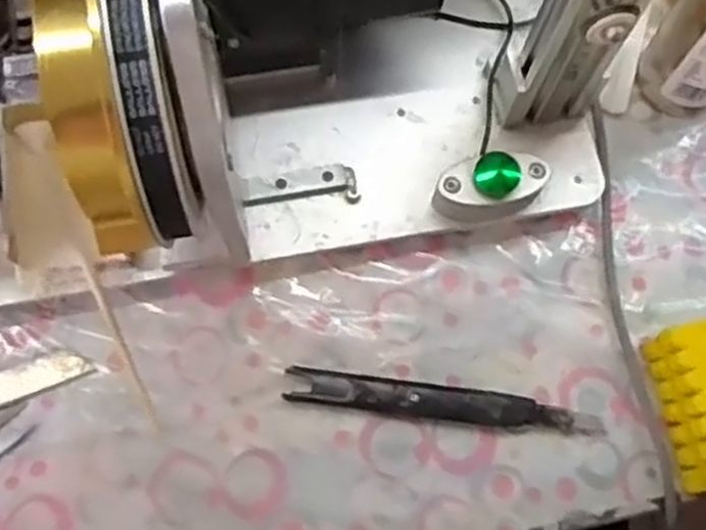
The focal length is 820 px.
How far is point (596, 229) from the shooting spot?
1.493ft

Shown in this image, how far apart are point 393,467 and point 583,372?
0.11 metres

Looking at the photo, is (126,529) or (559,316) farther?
(559,316)

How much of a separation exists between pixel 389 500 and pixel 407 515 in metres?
0.01

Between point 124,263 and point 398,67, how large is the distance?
0.19 m

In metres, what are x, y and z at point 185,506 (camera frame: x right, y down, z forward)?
(-0.083, 0.120, 0.409)

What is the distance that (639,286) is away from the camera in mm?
452

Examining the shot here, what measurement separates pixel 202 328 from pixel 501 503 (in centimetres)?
17.9

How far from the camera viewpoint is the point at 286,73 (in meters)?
0.45

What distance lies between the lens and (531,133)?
447 mm

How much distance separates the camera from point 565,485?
0.42 metres

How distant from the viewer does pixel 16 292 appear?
1.360 ft

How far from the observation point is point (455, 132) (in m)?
0.45

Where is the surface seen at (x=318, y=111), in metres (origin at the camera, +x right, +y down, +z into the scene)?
(-0.019, -0.085, 0.451)

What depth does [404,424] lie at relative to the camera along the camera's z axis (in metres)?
0.42

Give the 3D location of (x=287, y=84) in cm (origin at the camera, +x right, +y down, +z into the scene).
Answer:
(-3.6, -10.0, 45.0)

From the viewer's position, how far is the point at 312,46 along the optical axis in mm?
456

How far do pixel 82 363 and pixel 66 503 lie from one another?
0.226 ft

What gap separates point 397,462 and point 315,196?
0.475 ft
